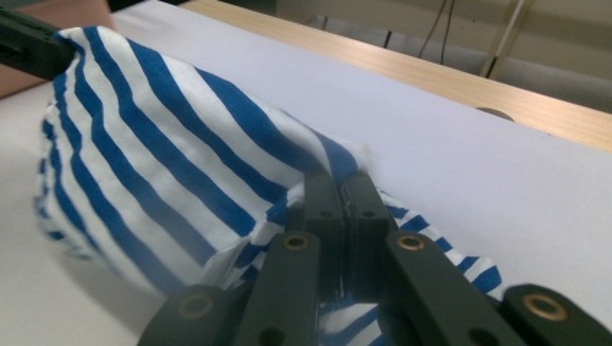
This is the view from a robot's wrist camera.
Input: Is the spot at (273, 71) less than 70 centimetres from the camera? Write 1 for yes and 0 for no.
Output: 1
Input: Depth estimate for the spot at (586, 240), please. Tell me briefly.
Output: About 20.3 centimetres.
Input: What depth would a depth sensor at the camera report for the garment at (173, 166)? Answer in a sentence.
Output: It's 10.9 centimetres away.
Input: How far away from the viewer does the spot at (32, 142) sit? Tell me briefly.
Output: Depth: 27.9 centimetres.
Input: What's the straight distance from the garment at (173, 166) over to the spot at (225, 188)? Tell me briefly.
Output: Approximately 2.1 centimetres.
